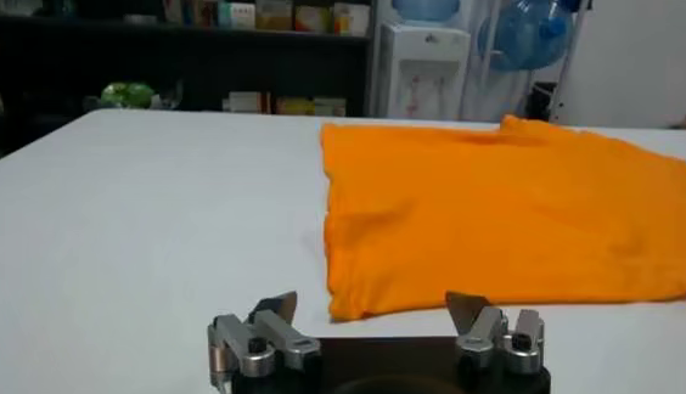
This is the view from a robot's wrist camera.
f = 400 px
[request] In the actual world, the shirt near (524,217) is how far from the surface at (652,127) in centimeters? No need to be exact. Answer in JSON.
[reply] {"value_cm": 228}
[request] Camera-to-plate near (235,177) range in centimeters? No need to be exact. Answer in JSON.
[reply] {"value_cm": null}
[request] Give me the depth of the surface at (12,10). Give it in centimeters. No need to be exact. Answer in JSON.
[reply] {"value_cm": 160}
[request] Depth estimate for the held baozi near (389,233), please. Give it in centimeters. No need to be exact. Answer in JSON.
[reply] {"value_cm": null}
